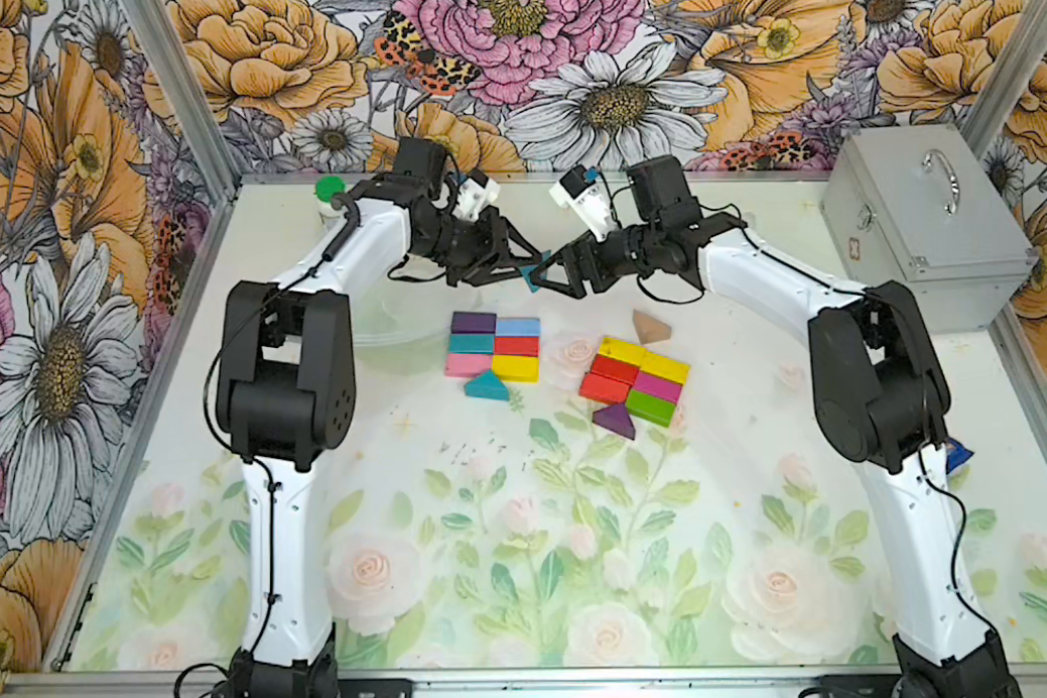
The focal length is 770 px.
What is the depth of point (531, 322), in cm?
106.4
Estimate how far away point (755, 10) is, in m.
1.052
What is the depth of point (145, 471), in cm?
93.0
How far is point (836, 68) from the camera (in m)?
1.120
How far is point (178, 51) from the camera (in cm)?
108.0
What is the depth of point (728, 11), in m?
1.052
